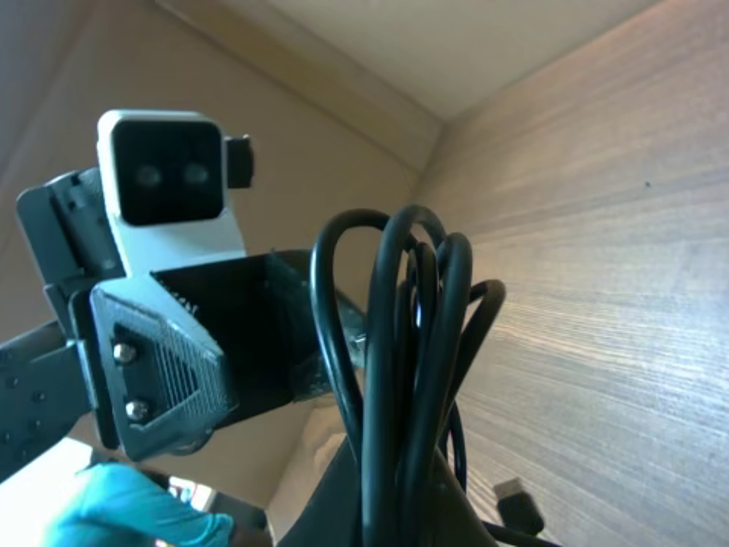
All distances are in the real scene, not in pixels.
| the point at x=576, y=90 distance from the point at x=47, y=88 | 31.2 inches. |
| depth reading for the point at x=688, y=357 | 11.5 inches. |
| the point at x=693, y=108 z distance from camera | 14.8 inches. |
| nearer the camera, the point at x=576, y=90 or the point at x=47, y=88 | The point at x=576, y=90. |
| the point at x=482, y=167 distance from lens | 27.3 inches. |
